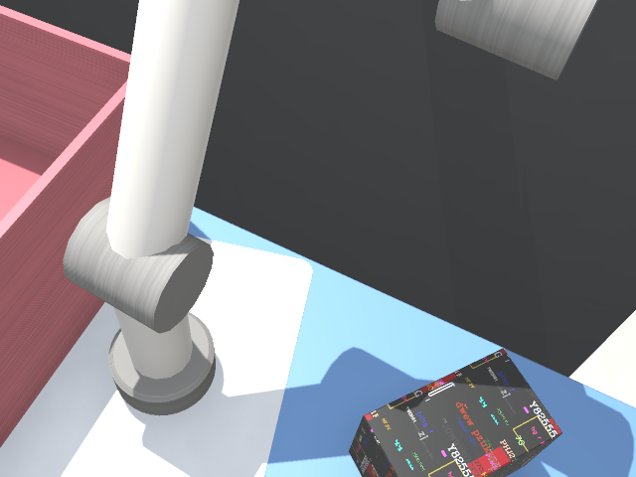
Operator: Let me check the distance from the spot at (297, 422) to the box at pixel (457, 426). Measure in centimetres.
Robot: 13.2
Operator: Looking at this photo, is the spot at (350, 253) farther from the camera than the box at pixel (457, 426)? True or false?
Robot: true
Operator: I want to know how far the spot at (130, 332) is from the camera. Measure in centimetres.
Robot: 43.9
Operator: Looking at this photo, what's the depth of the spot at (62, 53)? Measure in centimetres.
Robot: 51.2
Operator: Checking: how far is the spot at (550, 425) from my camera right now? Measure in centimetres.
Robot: 45.7
